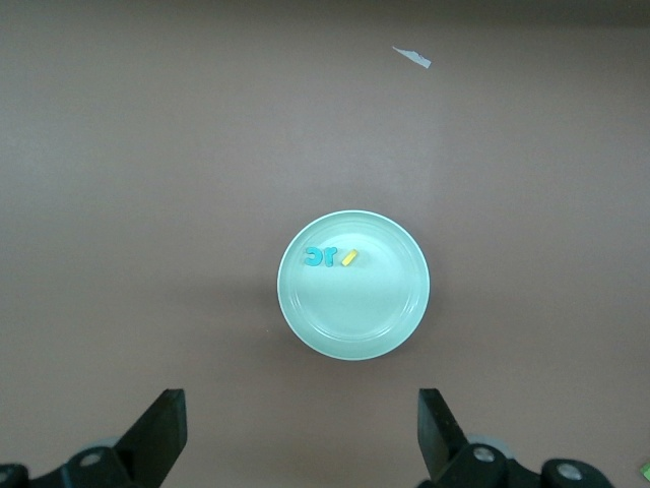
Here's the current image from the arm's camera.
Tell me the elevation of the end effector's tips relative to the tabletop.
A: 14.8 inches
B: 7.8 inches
A: 14.8 inches
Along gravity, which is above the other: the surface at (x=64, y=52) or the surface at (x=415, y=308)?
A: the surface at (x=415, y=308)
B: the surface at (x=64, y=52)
A: the surface at (x=415, y=308)
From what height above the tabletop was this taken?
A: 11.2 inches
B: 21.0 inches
B: 21.0 inches
